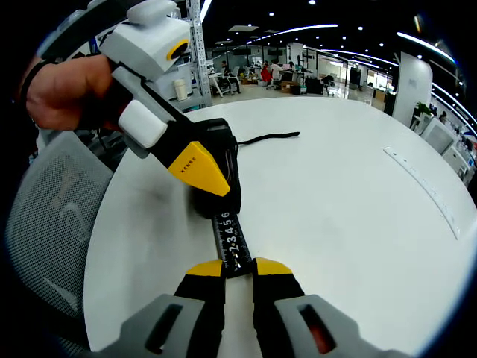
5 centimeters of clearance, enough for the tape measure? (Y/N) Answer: Y
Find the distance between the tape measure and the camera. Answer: roughly 11.5 centimeters
